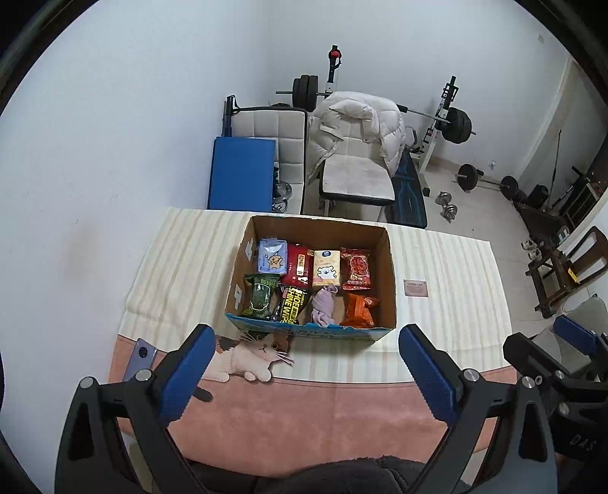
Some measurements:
[request] If an object sitting exactly at the photo's centre swapped places with the phone, which way would that object move, right or left?
[reply] left
[request] For someone opposite the camera, to bring the phone closer to the small card at <417, 288>, should I say move it to your left or right?
[reply] left
[request] After rotating the frame by 180°, which direction from the small card at <417, 288>, left or right, would you look to find the blue tissue pack at <272, 257>?
[reply] right
